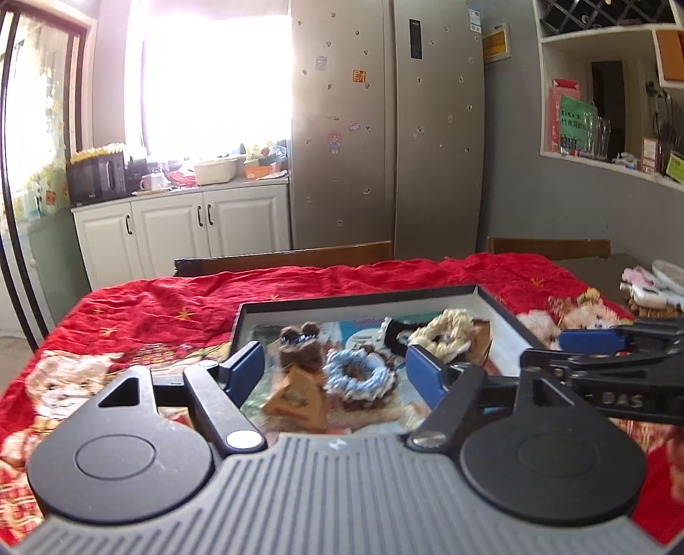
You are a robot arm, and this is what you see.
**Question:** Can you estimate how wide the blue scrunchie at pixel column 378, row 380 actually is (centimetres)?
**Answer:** 6.2 cm, roughly.

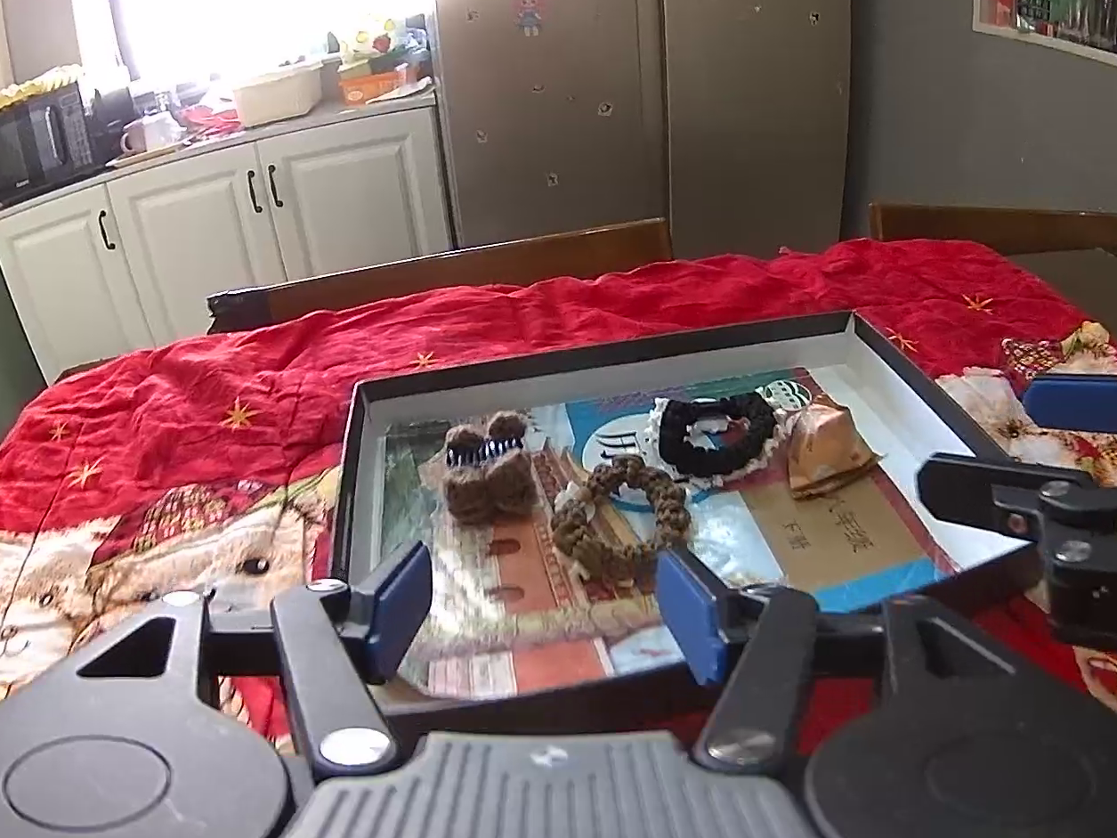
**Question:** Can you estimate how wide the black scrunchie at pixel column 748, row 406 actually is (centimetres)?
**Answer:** 6.0 cm, roughly.

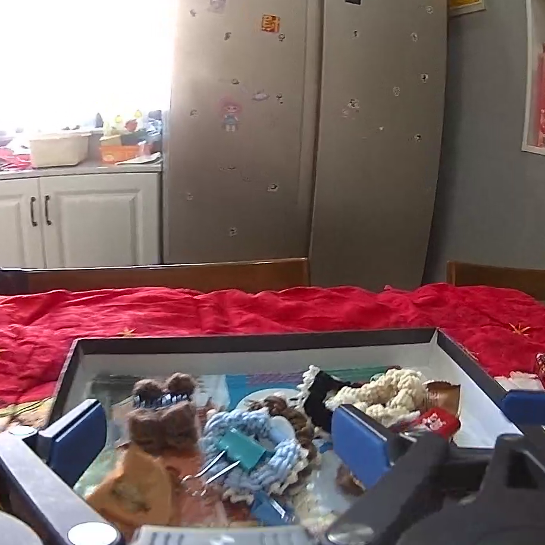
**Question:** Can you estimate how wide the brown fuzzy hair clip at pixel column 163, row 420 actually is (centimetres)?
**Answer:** 4.3 cm, roughly.

